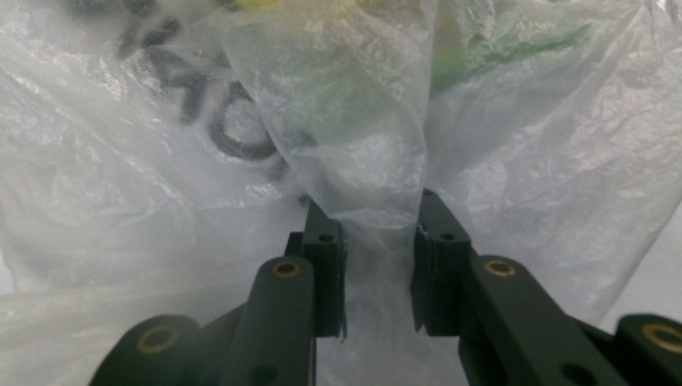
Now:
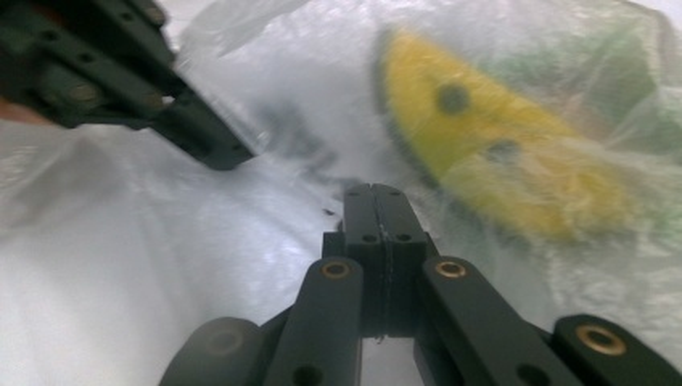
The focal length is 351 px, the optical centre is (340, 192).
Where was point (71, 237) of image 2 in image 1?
out of view
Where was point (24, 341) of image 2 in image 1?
out of view
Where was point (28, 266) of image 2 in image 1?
out of view
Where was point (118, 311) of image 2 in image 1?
out of view
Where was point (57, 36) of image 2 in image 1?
out of view
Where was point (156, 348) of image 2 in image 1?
out of view
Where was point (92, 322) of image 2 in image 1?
out of view
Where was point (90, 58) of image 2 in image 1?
out of view
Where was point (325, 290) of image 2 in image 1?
on the gripper
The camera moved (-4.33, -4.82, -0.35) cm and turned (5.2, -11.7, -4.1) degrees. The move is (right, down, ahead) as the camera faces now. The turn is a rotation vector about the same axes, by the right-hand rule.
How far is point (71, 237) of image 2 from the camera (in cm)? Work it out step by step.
In image 1: out of view, so can't triangulate
Depth by eye ≈ 16.0 cm
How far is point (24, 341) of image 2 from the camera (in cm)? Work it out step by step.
In image 1: out of view, so can't triangulate
Depth by eye ≈ 13.8 cm
